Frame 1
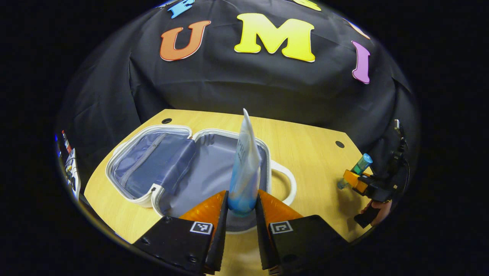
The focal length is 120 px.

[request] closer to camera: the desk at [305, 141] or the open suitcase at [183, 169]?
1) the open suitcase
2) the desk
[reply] 1)
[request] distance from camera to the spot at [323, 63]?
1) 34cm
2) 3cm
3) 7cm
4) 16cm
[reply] 1)
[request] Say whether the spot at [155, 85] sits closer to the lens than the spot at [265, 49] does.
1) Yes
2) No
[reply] 2)
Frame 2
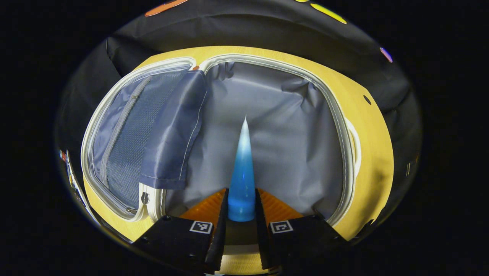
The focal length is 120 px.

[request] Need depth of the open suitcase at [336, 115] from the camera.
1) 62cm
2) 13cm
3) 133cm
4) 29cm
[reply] 2)
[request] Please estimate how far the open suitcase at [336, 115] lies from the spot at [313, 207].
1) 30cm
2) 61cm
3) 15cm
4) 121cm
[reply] 3)
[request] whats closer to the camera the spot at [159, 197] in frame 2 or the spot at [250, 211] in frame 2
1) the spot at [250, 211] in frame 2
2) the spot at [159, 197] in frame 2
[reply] 2)
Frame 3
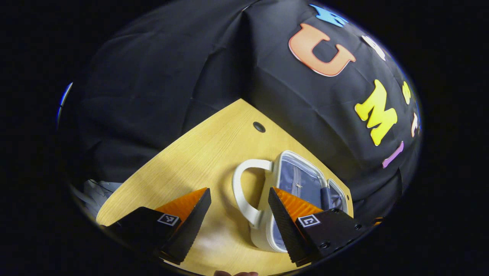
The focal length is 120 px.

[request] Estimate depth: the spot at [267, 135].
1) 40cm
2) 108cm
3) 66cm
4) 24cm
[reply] 1)
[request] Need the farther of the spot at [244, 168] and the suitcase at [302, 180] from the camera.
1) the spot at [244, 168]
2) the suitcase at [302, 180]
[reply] 2)
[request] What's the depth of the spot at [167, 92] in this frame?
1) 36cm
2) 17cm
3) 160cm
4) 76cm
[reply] 1)
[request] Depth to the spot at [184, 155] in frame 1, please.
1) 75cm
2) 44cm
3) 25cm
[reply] 3)
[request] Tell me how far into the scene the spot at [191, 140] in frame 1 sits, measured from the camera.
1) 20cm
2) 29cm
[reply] 2)
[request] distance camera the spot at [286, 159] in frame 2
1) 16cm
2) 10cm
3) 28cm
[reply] 1)
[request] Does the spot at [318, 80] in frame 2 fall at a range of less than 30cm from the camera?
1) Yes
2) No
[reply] 1)
